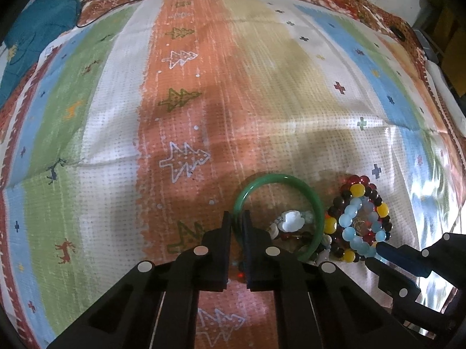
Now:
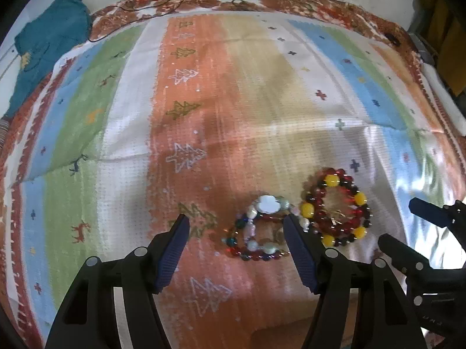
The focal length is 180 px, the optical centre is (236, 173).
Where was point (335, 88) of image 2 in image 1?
[352, 81]
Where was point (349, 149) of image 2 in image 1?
[371, 153]
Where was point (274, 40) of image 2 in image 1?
[283, 23]
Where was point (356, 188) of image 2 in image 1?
[380, 198]
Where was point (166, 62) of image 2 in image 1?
[159, 44]
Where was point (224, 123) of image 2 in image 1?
[233, 116]
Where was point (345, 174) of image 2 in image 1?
[368, 181]
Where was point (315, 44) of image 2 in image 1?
[326, 31]
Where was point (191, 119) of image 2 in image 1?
[190, 111]
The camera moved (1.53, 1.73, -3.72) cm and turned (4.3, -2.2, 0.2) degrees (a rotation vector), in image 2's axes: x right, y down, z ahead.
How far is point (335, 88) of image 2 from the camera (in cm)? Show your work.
In image 1: (352, 81)
Lens distortion: too large to triangulate
Depth by eye ≈ 23.1 cm
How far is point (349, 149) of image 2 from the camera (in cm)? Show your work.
In image 1: (371, 153)
Lens distortion: too large to triangulate
Depth by eye ≈ 18.9 cm
